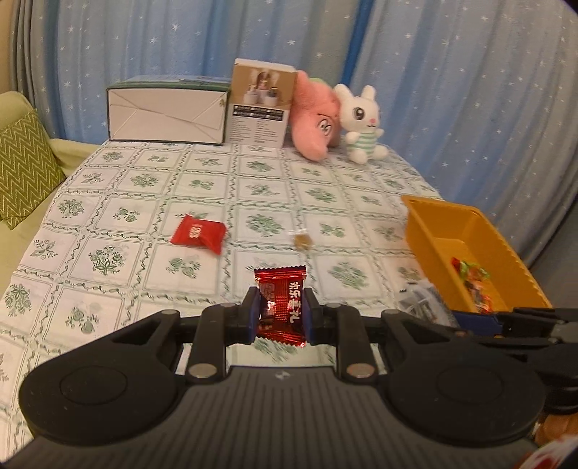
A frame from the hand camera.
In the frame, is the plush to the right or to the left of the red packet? Right.
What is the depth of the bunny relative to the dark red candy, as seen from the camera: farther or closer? Farther.
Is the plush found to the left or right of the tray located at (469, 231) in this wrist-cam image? Left.
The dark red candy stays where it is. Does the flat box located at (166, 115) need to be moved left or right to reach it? Right.
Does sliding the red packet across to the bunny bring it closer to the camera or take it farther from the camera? Farther.
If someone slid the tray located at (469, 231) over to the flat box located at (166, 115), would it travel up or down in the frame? Up.
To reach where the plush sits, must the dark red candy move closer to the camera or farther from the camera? Farther.
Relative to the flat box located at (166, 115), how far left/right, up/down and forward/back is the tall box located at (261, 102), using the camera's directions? Right 0.197 m, up 0.030 m, forward 0.036 m.
